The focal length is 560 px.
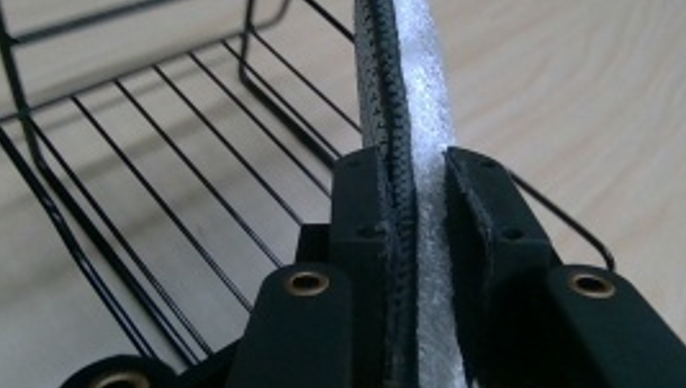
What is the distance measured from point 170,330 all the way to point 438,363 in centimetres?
14.5

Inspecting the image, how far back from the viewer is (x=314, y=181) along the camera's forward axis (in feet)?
0.86

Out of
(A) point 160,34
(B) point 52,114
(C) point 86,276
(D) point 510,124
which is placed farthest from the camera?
(D) point 510,124

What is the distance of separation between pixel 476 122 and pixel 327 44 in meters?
0.10

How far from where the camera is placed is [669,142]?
0.35 metres

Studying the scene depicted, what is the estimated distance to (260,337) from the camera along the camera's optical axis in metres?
0.06

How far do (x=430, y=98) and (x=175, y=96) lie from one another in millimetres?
183

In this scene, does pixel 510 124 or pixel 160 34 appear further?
pixel 510 124

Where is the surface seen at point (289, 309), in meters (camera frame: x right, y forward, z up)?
(-0.006, 0.068, -0.014)

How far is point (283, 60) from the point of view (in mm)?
303

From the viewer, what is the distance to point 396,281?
9.0 cm

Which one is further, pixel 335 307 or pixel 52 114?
pixel 52 114

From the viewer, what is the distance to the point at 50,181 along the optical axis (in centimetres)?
22.9

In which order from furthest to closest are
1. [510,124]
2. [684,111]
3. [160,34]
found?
[684,111] > [510,124] > [160,34]

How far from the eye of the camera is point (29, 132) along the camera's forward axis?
218mm

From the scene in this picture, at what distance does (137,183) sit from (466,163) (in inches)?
7.00

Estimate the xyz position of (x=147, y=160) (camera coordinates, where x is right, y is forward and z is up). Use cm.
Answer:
(-8.6, 24.8, 1.5)

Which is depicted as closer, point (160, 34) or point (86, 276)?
point (86, 276)

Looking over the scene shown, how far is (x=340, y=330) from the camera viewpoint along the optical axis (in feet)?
0.21

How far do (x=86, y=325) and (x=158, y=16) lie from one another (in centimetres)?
17.3

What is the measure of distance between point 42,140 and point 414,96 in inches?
7.34

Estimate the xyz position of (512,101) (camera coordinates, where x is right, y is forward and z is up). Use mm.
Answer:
(103, 333, 56)

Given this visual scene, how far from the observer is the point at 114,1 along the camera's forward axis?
30.3 cm
